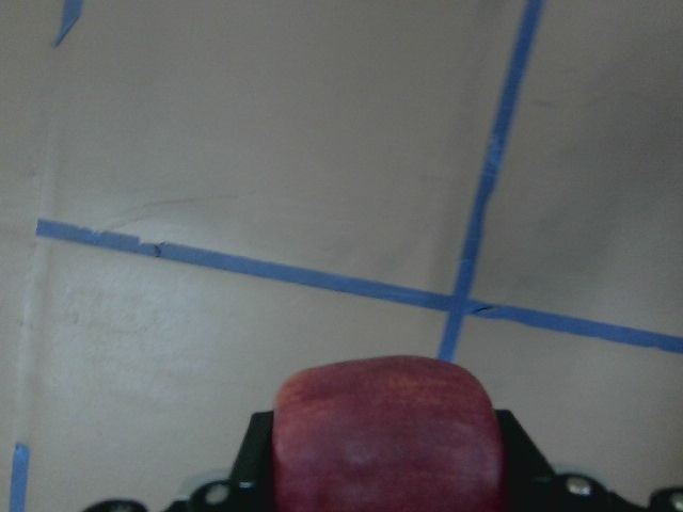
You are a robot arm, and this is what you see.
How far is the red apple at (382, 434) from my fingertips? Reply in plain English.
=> Straight-line range from the fingertips to the red apple at (382, 434): 2.9cm.
